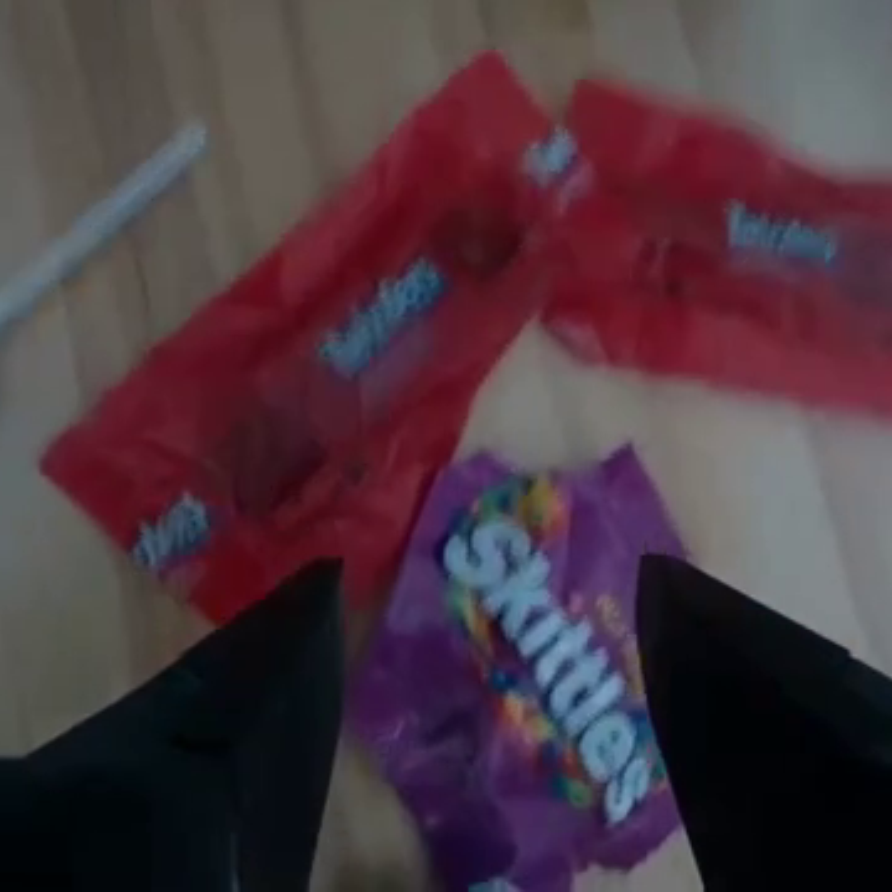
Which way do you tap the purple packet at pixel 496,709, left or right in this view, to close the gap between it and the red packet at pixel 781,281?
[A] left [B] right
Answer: B
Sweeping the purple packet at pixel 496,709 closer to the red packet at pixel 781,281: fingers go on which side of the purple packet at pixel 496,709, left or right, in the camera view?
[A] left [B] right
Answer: A
